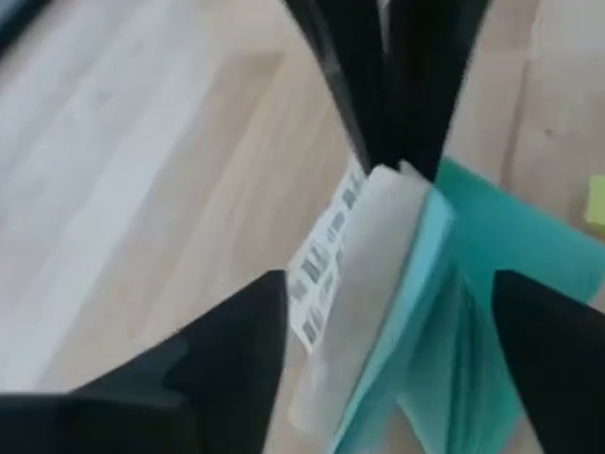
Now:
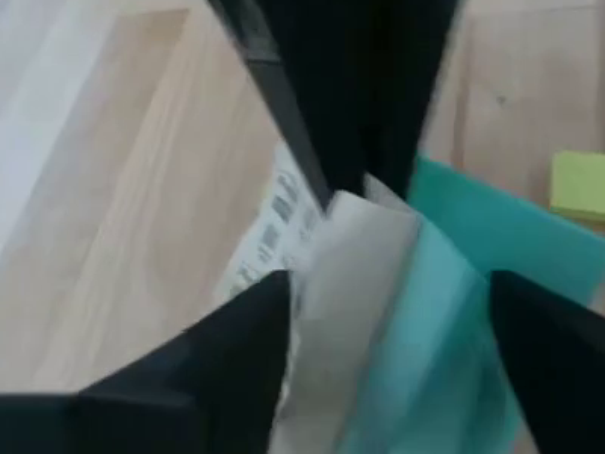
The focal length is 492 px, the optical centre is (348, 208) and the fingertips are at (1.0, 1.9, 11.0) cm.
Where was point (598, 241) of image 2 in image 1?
[603, 248]
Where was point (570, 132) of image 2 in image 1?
out of view
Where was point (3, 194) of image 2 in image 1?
[120, 199]
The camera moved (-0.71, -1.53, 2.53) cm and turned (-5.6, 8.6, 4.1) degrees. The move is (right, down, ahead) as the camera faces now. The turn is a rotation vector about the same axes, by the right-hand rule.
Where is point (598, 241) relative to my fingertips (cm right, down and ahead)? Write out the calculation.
Match in image 1: (603, 248)
Lens distortion: small
With the camera's turn undone = (603, 248) rotated by (5.6, -8.6, -4.1) degrees = (516, 184)
Parallax in x = 516 - 598 = -82 px
Pixels from centre = 516 - 348 = 168 px
Depth = (focal length * move right - pixels from centre * move ahead) / parallax = (492 * (-0.71) - 168 * 2.53) / (-82) = (-349.32 - 425.04) / (-82) = -774.36 / (-82) = 9.4 cm
Right of the camera = (x - centre x) * depth / focal length = (598 - 348) * 9.4 / 492 = 4.8 cm
Down from the camera = (y - centre y) * depth / focal length = (241 - 208) * 9.4 / 492 = 0.6 cm
Offset = (right, down, depth) - fingertips = (4.8, 0.6, 9.4) - (1.0, 1.9, 11.0) = (3.8, -1.3, -1.6) cm
Between the fingers? maybe
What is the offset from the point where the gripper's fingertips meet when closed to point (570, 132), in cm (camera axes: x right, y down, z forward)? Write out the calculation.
Match in image 1: out of view, so can't triangulate
Depth: about 16.2 cm
Right of the camera = (x - centre x) * depth / focal length = (570 - 348) * 16.2 / 492 = 7.3 cm
Down from the camera = (y - centre y) * depth / focal length = (132 - 208) * 16.2 / 492 = -2.5 cm
Offset = (right, down, depth) - fingertips = (7.3, -2.5, 16.2) - (1.0, 1.9, 11.0) = (6.3, -4.4, 5.2) cm
Between the fingers? no
